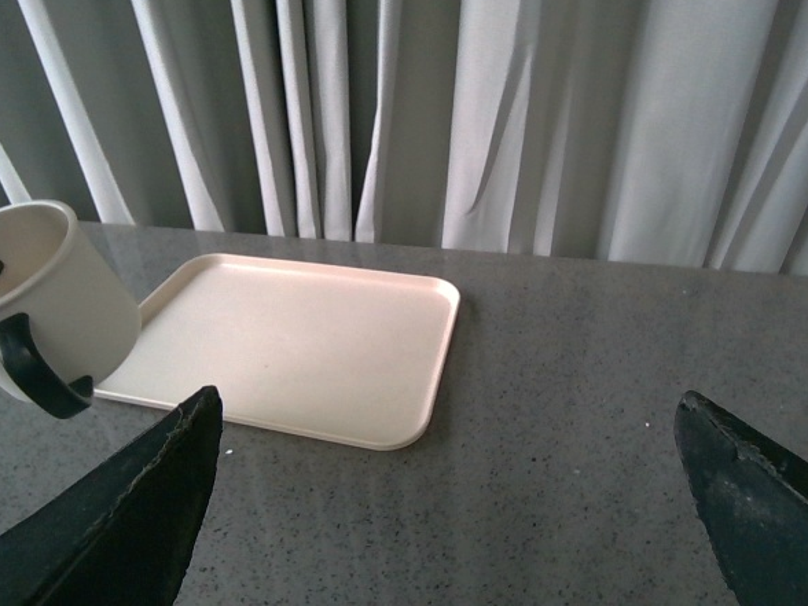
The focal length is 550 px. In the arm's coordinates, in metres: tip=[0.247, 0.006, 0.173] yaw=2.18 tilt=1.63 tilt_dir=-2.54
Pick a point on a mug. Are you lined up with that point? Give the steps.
Mug: pixel (51, 324)
Spot straight below the gripper: below the picture
Offset right in the picture: about -0.190 m
Offset up in the picture: about 0.157 m
Picture right, in the arm's axes = (cos(yaw), sin(yaw)) = (cos(2.18), sin(2.18)) = (-0.572, 0.820)
Picture up, in the arm's axes = (-sin(yaw), cos(yaw)) = (-0.820, -0.572)
Move = offset right * picture right + offset up * picture up = -0.190 * (-0.572, 0.820) + 0.157 * (-0.820, -0.572) = (-0.020, -0.246) m
Target = tip + move = (0.247, 0.006) + (-0.020, -0.246) = (0.227, -0.240) m
Length of the move = sqrt((-0.020)^2 + (-0.246)^2) = 0.247 m
Lined up (within 0.02 m)? 0.247 >= 0.02, so no
